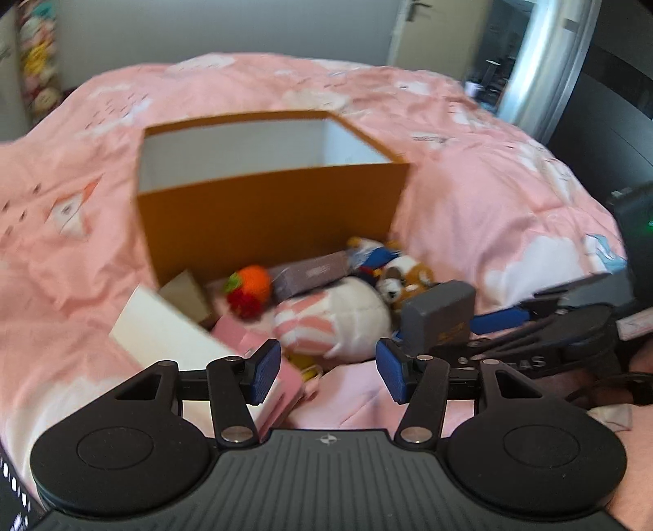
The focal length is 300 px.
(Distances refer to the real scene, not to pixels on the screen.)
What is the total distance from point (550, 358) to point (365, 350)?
17.0 cm

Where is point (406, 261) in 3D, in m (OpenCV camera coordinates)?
(0.085, -0.012, 0.318)

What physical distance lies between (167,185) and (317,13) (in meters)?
1.889

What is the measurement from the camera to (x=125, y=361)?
20.4cm

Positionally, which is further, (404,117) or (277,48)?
(277,48)

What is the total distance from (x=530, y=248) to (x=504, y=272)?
0.046 metres

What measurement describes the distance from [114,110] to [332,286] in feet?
2.607

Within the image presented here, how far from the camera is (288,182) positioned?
275 mm

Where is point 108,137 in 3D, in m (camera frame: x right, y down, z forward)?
(-0.422, -0.262, 0.433)

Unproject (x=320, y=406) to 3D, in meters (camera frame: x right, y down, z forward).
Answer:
(-0.005, 0.111, 0.238)

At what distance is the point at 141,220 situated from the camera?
0.747ft

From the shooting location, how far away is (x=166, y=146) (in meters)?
0.371

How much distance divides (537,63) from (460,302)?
11.478ft

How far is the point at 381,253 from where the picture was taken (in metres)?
0.337

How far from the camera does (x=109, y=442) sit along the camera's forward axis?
47 millimetres

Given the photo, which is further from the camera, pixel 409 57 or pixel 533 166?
pixel 409 57

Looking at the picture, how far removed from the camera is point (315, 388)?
0.820 ft

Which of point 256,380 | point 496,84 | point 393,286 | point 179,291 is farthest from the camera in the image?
point 496,84

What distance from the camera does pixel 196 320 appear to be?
0.817 feet

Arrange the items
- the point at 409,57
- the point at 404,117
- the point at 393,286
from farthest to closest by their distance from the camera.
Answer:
the point at 409,57 > the point at 404,117 > the point at 393,286

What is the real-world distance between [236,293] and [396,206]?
0.715 ft

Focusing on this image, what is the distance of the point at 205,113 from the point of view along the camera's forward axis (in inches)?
19.05

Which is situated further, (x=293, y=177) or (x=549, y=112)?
(x=549, y=112)
